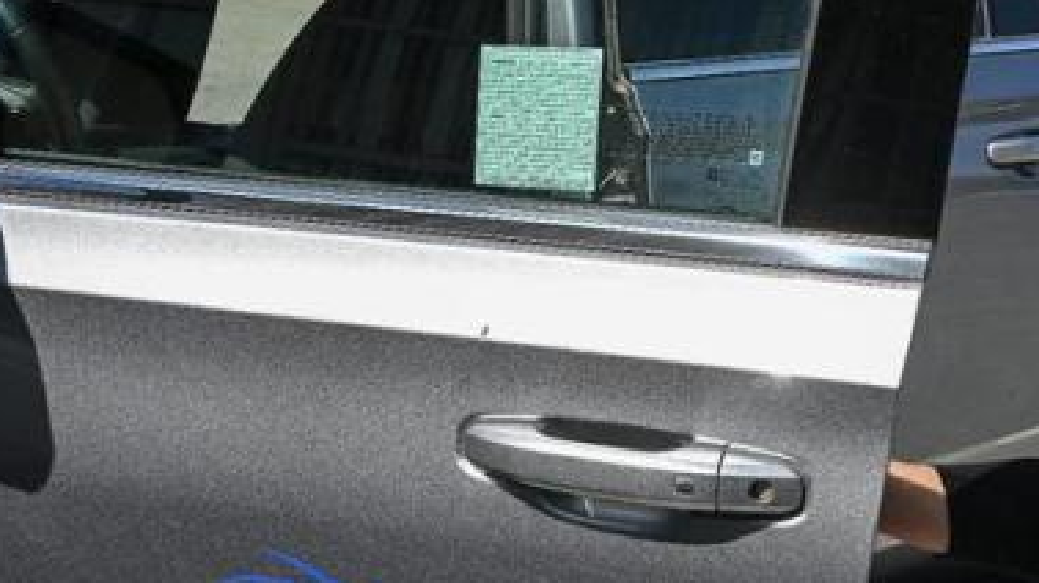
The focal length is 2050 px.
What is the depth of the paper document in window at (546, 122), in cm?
196.9
